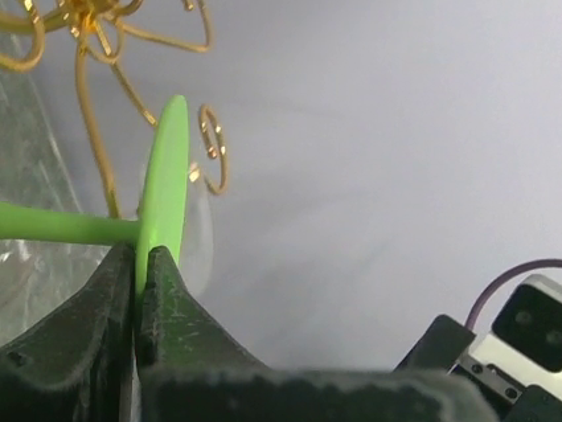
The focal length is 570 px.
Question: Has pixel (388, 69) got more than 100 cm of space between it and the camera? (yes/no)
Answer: no

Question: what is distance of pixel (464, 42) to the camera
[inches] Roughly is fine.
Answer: about 26 in

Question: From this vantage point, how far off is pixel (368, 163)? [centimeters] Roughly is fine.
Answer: about 73 cm

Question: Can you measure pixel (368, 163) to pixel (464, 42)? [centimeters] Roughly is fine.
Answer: about 17 cm

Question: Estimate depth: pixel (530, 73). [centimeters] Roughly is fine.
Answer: about 67 cm

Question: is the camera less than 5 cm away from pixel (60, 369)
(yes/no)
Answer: no

